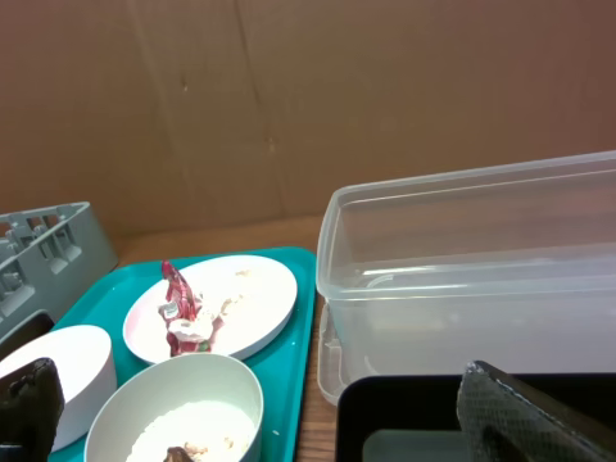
Input: how much distance between gripper fingers and the round pale plate at column 257, row 320
No need to be exact. Don't use digits.
Output: thirty-four centimetres
Input: Determine how far the end effector tips are from the white bowl at column 75, row 345. No need to be exact. Don't use digits.
Output: thirty-five centimetres
